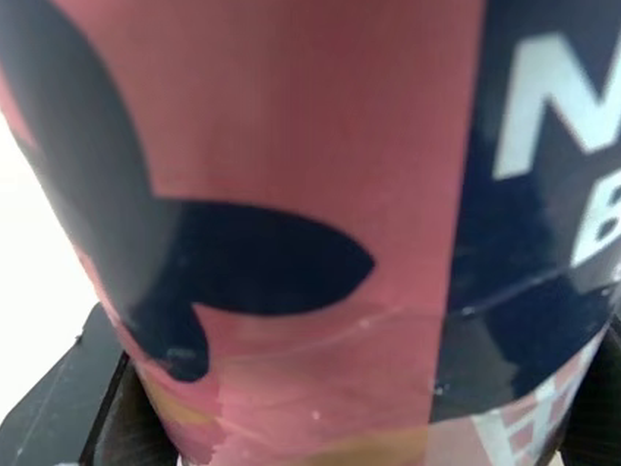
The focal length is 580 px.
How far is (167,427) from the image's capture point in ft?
0.223

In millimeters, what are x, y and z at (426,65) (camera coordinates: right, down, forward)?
(8, -11, 39)

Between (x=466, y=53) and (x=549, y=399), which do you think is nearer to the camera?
(x=466, y=53)

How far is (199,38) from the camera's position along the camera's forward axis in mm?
39

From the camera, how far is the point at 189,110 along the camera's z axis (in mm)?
42

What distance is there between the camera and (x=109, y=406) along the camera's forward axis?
0.205 ft

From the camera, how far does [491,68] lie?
0.039 metres

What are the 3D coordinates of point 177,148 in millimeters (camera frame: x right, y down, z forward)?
(-10, -7, 45)

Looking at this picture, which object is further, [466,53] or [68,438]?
[68,438]

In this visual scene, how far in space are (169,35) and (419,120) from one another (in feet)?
0.060

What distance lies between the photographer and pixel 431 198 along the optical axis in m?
0.045

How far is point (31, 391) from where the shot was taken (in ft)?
0.211

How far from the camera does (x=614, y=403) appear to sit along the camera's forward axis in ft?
0.218

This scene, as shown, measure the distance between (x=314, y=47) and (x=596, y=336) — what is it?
43 millimetres

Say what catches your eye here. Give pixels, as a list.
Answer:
- tube (292, 172)

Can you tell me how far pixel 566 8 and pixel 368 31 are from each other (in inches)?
0.53
